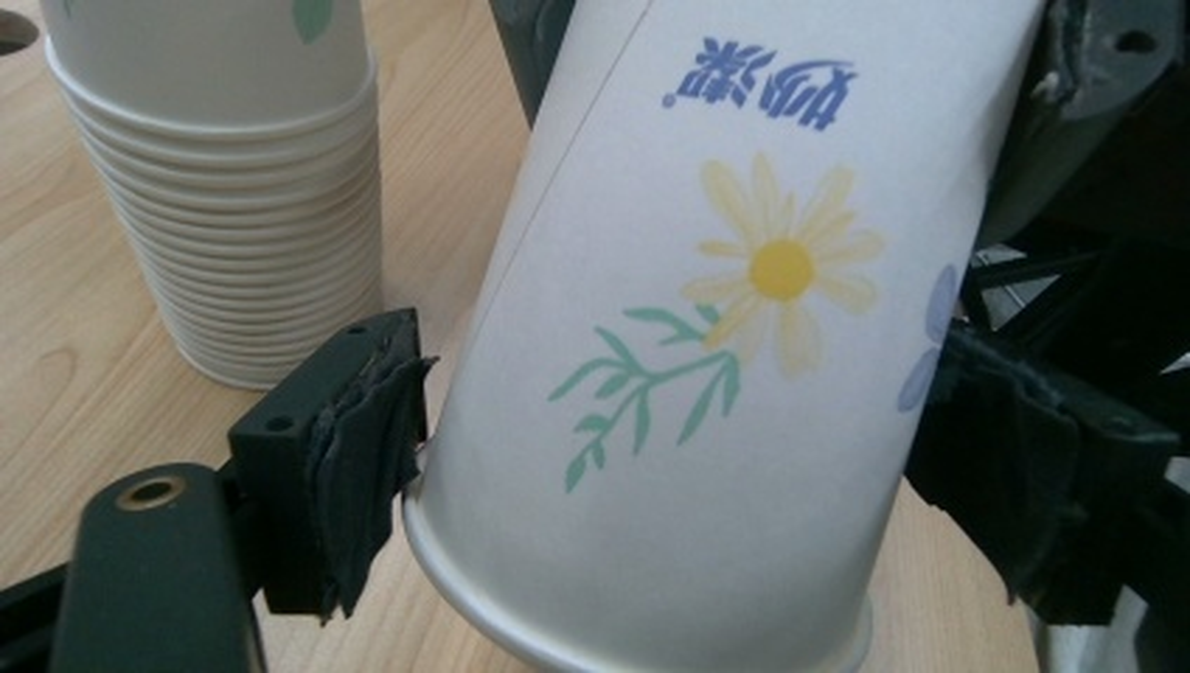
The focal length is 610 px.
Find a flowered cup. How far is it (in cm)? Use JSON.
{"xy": [649, 500], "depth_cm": 6.5}
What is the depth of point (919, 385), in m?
0.07
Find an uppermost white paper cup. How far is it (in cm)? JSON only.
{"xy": [220, 63], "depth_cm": 12.7}
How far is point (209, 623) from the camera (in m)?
0.05
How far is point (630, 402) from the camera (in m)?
0.07
